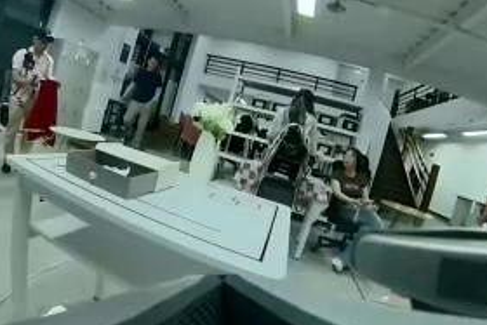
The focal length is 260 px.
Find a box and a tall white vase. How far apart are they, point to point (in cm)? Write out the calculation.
Box: pixel (150, 174), depth ≈ 67.6 cm
Tall white vase: pixel (200, 167), depth ≈ 89.3 cm
Offset across the image ≈ 12.4 cm
Depth offset = 89.3 − 67.6 = 21.7 cm
Total distance = √(offset across the image² + depth offset²) = √(12.4² + 21.7²) = 25.0 cm
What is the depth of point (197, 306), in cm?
8.3
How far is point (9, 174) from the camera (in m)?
2.328
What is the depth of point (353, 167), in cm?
251.2
